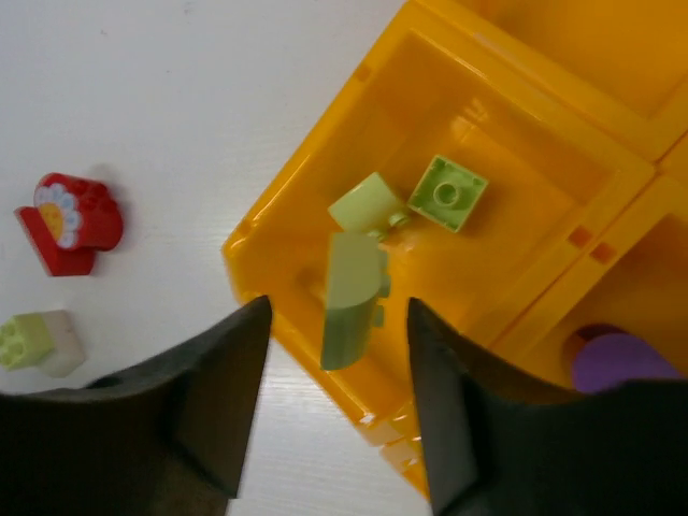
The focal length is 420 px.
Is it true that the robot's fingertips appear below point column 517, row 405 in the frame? No.
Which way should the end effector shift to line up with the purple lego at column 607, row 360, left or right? Right.
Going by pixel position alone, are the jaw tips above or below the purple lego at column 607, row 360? Above.
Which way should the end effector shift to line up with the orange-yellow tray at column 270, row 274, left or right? Left.
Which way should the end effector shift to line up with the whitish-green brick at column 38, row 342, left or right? Left.
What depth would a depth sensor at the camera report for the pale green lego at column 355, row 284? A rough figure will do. 6 inches.
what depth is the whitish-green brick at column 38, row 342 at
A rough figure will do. 12 inches.
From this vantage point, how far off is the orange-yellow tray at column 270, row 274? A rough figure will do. 10 inches.
